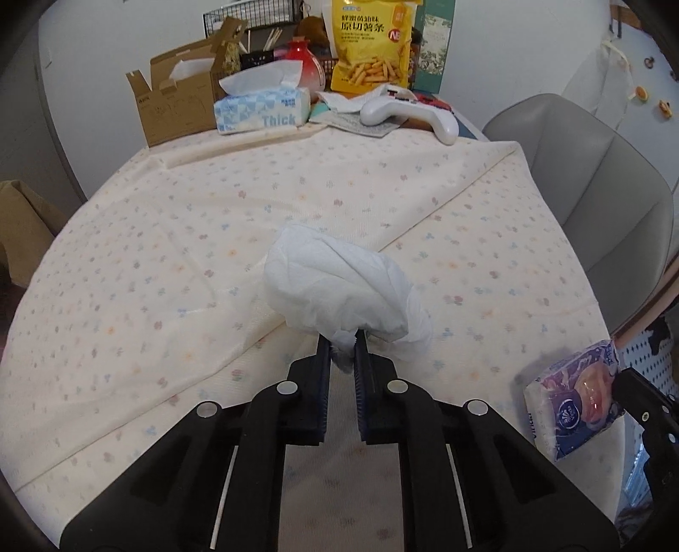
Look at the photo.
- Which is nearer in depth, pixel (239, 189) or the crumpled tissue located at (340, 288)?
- the crumpled tissue located at (340, 288)
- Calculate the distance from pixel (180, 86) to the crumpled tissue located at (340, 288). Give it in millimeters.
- around 449 mm
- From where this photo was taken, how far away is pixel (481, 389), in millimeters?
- around 131 mm
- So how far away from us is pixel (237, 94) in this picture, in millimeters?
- around 311 mm
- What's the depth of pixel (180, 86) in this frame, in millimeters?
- around 292 mm
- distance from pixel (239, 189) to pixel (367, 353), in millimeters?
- around 211 mm
